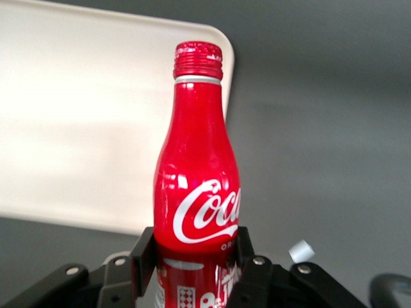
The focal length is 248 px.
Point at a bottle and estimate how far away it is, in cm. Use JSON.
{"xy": [196, 176], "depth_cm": 12.2}
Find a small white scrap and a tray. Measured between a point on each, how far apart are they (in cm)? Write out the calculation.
Small white scrap: at (301, 251), depth ≈ 32.9 cm
Tray: at (90, 122), depth ≈ 30.5 cm
Difference across the image ≈ 31.8 cm
Depth difference = 32.9 - 30.5 = 2.4 cm
Total distance = √(difference across the image² + depth difference²) = √(31.8² + 2.4²) = 31.9 cm
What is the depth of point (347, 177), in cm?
31.8
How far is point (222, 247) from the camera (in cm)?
13.1
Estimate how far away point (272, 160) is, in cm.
31.5
